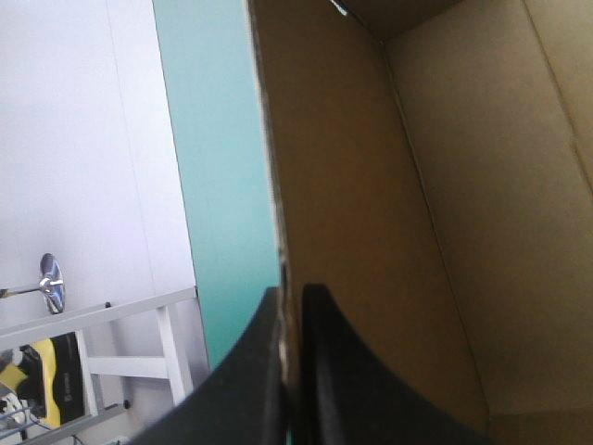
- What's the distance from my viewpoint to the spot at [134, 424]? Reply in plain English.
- The camera's distance to the spot at [134, 424] comes out to 1.86m.
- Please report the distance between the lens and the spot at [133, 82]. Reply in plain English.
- By my estimate, the spot at [133, 82] is 1.71m from the camera.
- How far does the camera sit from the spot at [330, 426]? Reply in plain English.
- From the lens, the spot at [330, 426] is about 0.06m away.
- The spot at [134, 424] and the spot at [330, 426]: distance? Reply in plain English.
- The distance from the spot at [134, 424] to the spot at [330, 426] is 2.10m.
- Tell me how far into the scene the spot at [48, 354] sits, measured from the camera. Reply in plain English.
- The photo places the spot at [48, 354] at a depth of 2.14m.
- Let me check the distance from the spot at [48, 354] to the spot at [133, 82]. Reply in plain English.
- The 3D distance between the spot at [48, 354] and the spot at [133, 82] comes to 1.34m.
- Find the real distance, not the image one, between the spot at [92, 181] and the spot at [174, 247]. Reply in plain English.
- The spot at [92, 181] and the spot at [174, 247] are 0.65m apart.
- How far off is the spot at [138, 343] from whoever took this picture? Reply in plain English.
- The distance between the lens and the spot at [138, 343] is 1.80m.
